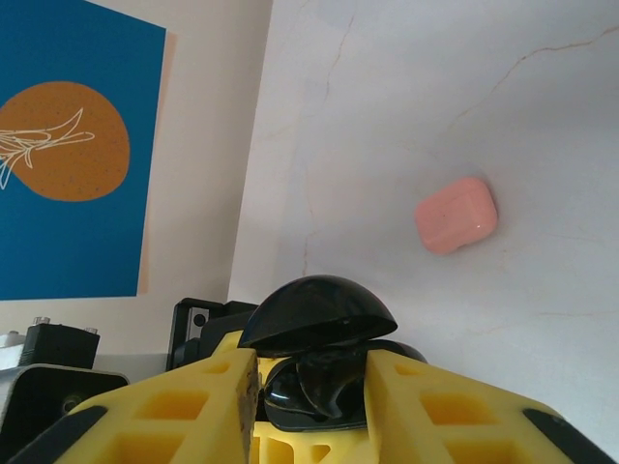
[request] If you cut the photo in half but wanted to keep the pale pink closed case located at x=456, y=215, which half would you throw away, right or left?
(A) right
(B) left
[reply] B
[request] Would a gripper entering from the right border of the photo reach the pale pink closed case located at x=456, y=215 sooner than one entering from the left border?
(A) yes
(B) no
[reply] A
